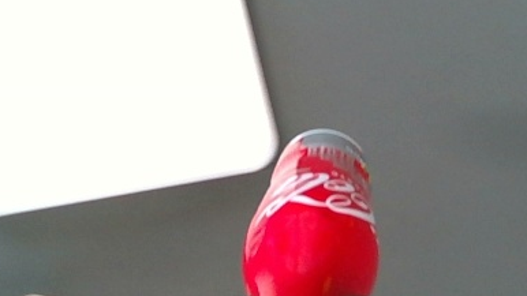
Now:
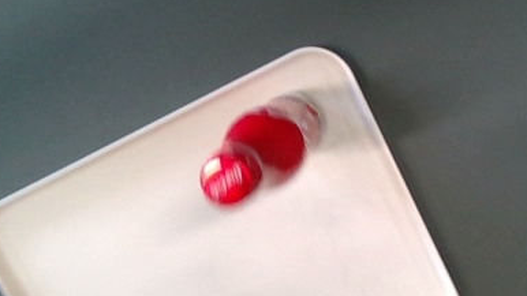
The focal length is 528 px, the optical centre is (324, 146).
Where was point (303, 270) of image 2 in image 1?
[157, 96]
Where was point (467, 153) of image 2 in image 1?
[313, 24]
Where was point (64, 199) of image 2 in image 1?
out of view
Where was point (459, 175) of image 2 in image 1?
[303, 42]
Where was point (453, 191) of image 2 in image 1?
[296, 55]
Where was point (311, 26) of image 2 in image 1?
out of view
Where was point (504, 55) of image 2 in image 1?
out of view
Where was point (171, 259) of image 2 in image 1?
[42, 62]
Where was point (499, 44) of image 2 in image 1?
out of view
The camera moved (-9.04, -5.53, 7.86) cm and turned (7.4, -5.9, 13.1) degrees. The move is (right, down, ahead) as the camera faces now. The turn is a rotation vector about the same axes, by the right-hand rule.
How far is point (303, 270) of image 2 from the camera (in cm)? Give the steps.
Same point in image 1: (157, 96)
Lens distortion: small
Without the rotation = (157, 96) rotated by (-7.4, 5.9, -13.1) degrees = (216, 196)
Shift in x = 216 - 303 = -87 px
Pixels from centre = 216 - 324 = -108 px
Depth = (focal length * move right - pixels from centre * move ahead) / shift = (528 * (-9.04) - (-108) * 7.86) / (-87) = (-4773.12 - (-848.88)) / (-87) = -3924.24 / (-87) = 45.1 cm
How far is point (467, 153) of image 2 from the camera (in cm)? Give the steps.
Same point in image 1: (313, 24)
Lens distortion: small
Without the rotation = (313, 24) rotated by (-7.4, 5.9, -13.1) degrees = (348, 93)
Shift in x = 348 - 467 = -119 px
Pixels from centre = 348 - 324 = 24 px
Depth = (focal length * move right - pixels from centre * move ahead) / shift = (528 * (-9.04) - 24 * 7.86) / (-119) = (-4773.12 - 188.64) / (-119) = -4961.76 / (-119) = 41.7 cm
